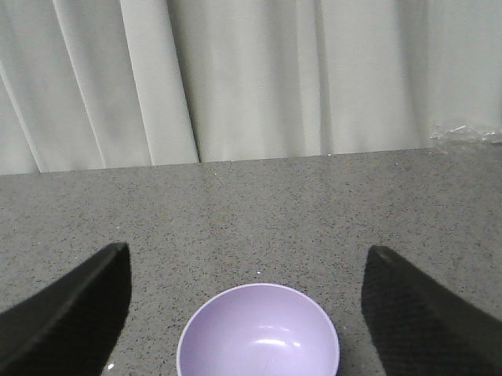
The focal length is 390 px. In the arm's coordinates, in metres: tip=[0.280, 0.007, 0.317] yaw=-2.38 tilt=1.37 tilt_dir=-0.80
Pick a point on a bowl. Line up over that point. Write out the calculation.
Bowl: pixel (259, 329)
Spot straight below the gripper: below the image
Error right in the image ≈ -0.006 m
Error up in the image ≈ 0.155 m
Image right, in the arm's axes = (cos(yaw), sin(yaw)) = (cos(-2.38), sin(-2.38)) = (-0.724, -0.690)
Image up, in the arm's axes = (-sin(yaw), cos(yaw)) = (0.690, -0.724)
Move = error right × image right + error up × image up = -0.006 × (-0.724, -0.690) + 0.155 × (0.690, -0.724) = (0.111, -0.108) m
New position = tip + move = (0.280, 0.007) + (0.111, -0.108) = (0.391, -0.101) m
Distance to move = √(0.111² + (-0.108)²) = 0.155 m
Already lined up (within 0.02 m)? 0.155 ≥ 0.02, so no
